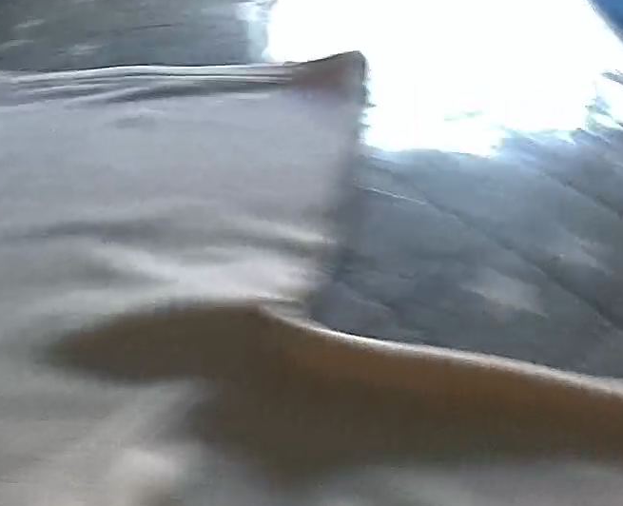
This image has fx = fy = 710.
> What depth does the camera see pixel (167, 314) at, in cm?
24 cm.
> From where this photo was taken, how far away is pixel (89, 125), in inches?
14 in.
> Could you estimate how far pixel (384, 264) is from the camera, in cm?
26 cm.
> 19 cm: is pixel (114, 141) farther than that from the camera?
Yes.
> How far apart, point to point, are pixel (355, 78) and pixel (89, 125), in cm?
15 cm.
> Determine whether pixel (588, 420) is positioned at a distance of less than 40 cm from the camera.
Yes.
